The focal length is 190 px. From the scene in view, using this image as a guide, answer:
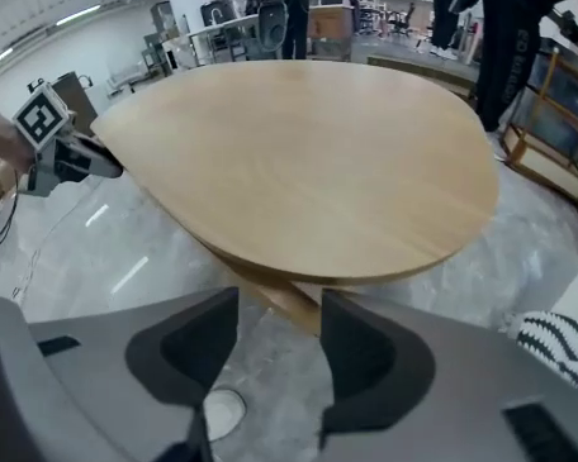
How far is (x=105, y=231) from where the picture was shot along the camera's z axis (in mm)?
684

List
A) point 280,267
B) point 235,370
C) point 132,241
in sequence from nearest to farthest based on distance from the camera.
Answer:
1. point 280,267
2. point 235,370
3. point 132,241

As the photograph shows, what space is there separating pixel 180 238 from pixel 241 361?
1.506 ft

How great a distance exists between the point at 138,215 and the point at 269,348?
76.7cm

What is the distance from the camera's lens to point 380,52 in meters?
1.55

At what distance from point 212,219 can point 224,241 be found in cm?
2.0

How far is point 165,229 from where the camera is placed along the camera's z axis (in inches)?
26.57

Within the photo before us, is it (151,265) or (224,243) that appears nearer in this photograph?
(224,243)

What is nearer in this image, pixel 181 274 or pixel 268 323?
pixel 268 323

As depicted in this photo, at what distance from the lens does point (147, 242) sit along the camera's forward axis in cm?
64.5

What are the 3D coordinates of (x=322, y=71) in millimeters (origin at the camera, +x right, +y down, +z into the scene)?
(74, -319, 305)

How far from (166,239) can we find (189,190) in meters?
0.65

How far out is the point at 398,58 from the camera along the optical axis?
140.2 centimetres

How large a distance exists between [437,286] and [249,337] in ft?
1.76

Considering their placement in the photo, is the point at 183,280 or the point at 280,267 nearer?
the point at 280,267

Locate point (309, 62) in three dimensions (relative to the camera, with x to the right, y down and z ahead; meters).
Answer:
(0.060, -0.417, 0.368)

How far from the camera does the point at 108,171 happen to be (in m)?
0.21

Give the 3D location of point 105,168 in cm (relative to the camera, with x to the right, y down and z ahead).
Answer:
(-27.5, -8.2, 20.6)

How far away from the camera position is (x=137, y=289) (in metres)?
0.54

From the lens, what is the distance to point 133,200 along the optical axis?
780mm

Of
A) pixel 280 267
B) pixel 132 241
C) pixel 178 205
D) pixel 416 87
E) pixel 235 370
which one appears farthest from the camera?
pixel 132 241

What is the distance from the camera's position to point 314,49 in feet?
5.70

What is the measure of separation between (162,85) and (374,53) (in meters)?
2.36
